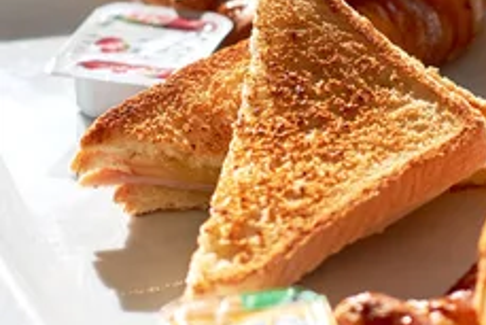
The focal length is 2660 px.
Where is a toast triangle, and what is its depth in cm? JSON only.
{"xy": [327, 141], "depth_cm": 77.6}
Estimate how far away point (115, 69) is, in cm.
82.6
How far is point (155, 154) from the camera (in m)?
0.777
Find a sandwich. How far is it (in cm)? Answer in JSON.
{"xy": [204, 122], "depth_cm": 78.8}
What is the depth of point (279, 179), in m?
0.757
